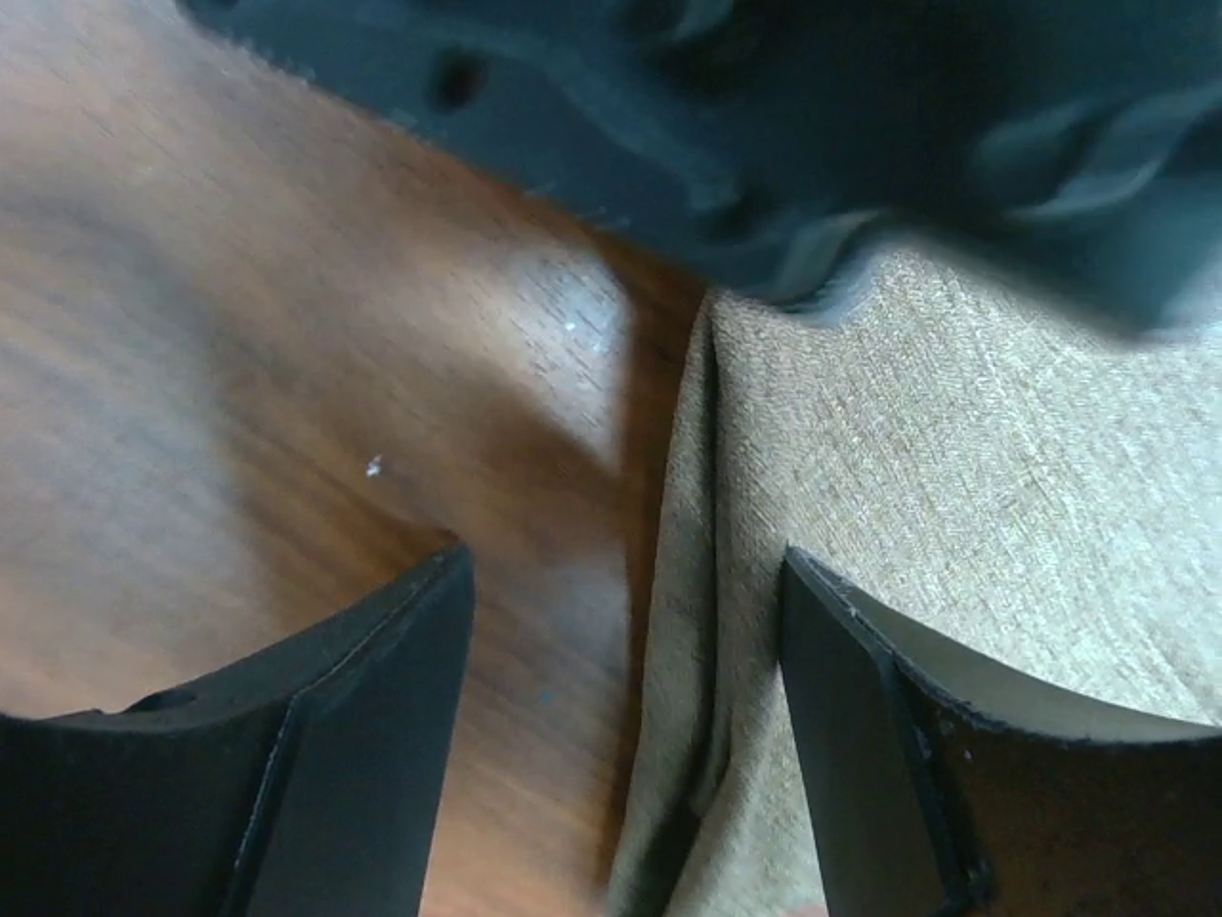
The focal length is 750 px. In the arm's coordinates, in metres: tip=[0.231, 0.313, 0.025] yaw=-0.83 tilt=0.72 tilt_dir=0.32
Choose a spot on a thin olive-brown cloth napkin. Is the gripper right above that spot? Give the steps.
Thin olive-brown cloth napkin: at (1007, 469)
Where the gripper would land: (595, 536)
Error right in the image ~ 0.107 m
Error up in the image ~ 0.008 m
Image right, in the arm's axes = (cos(yaw), sin(yaw)) = (cos(-0.83), sin(-0.83)) = (0.675, -0.738)
Image up, in the arm's axes = (-sin(yaw), cos(yaw)) = (0.738, 0.675)
Move = error right * image right + error up * image up = 0.107 * (0.675, -0.738) + 0.008 * (0.738, 0.675) = (0.078, -0.074) m
Target = tip + move = (0.231, 0.313) + (0.078, -0.074) = (0.309, 0.239) m
Distance to move = sqrt(0.078**2 + (-0.074)**2) = 0.108 m
Lined up (within 0.02 m)? 0.108 >= 0.02, so no
